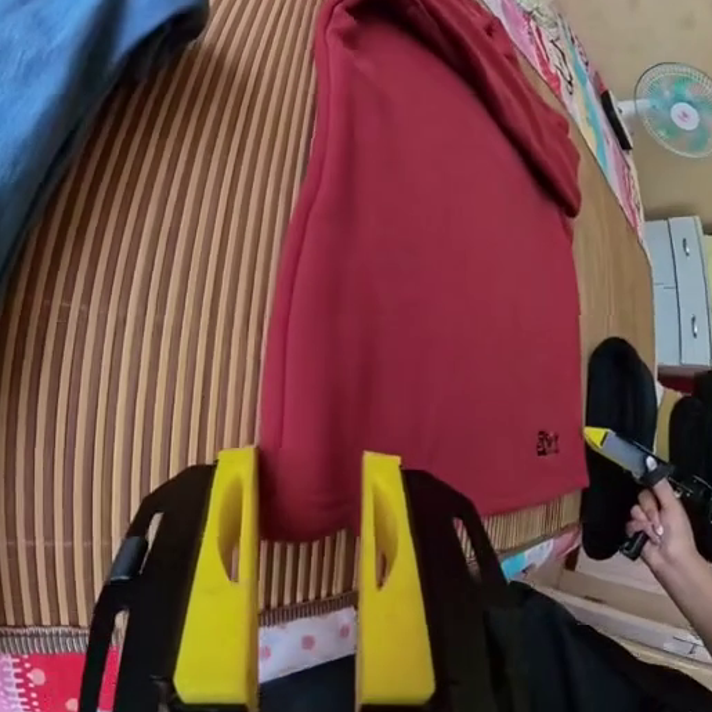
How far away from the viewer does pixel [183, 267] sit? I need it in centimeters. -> 14.9 centimeters
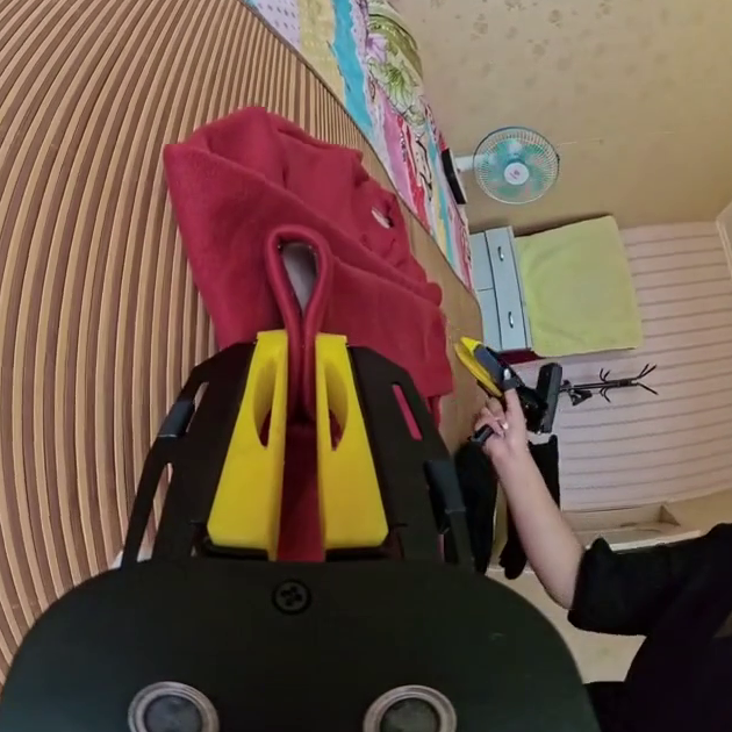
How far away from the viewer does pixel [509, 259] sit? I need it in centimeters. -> 193.1 centimeters
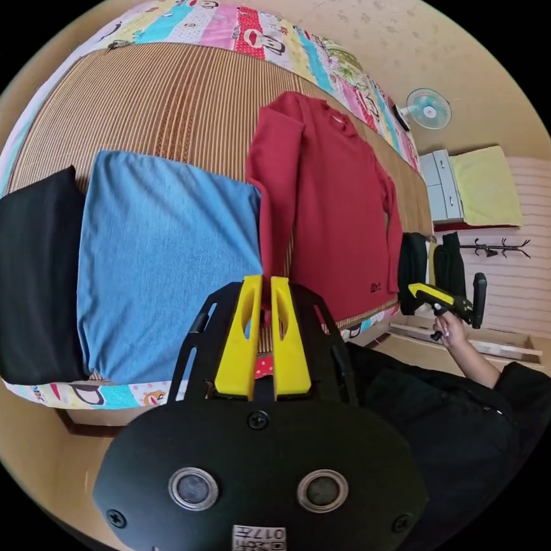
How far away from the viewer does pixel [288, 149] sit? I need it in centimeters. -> 27.5 centimeters
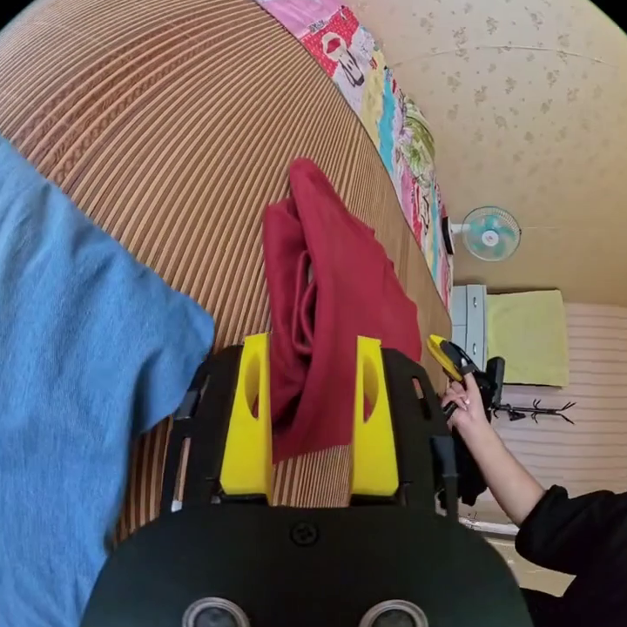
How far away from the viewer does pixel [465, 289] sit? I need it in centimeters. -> 196.1 centimeters
